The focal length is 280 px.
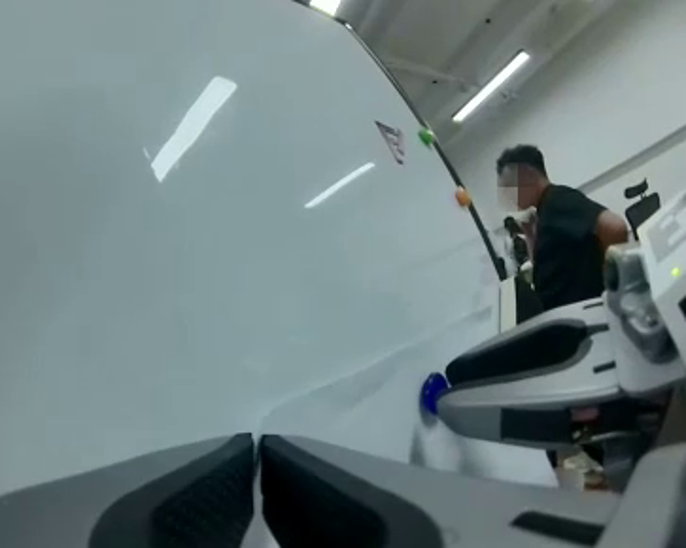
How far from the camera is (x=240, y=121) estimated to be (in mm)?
165

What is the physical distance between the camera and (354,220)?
0.666ft

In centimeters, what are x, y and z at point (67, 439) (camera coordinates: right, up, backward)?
(-8.5, -5.4, -5.4)

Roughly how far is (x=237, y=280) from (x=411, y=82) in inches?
176.70

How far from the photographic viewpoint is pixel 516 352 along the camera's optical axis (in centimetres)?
18.3

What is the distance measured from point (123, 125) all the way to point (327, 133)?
159 millimetres

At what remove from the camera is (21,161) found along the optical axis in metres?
0.067

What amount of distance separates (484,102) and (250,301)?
524.9 cm

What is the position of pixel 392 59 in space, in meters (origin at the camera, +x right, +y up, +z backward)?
(0.734, 2.599, -3.189)

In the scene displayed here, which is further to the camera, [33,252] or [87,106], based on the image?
[87,106]

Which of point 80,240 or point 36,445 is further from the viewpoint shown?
point 80,240

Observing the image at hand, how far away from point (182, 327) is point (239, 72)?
0.655 feet

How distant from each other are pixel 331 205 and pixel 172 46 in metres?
0.166

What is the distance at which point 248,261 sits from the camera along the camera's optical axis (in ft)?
0.428

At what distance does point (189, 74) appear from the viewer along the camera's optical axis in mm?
151

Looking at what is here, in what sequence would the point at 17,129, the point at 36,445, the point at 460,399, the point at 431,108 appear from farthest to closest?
the point at 431,108
the point at 460,399
the point at 17,129
the point at 36,445

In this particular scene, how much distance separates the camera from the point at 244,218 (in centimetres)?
13.8

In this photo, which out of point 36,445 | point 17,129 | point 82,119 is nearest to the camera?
point 36,445

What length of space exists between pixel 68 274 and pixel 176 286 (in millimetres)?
43

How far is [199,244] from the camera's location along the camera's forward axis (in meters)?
0.115

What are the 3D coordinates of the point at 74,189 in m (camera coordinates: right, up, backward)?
(-0.107, 0.038, -0.082)

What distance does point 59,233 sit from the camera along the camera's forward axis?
73 mm
